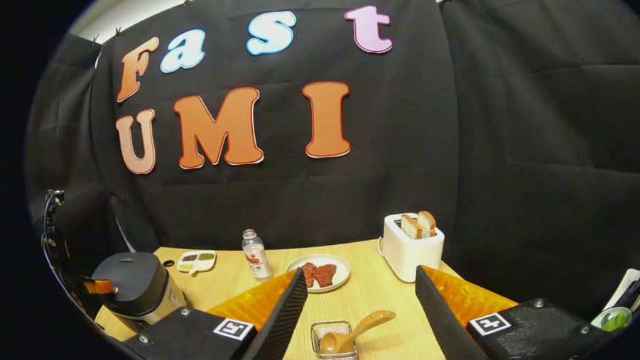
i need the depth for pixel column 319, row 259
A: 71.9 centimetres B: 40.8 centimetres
A

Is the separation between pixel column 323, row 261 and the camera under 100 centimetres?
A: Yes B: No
A

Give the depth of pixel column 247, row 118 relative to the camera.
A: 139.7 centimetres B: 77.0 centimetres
B

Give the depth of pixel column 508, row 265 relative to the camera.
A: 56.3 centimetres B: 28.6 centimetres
A

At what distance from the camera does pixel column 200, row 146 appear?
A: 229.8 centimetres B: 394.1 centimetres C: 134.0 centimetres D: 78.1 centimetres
D

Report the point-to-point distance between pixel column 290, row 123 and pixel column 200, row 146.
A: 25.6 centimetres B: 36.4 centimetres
B

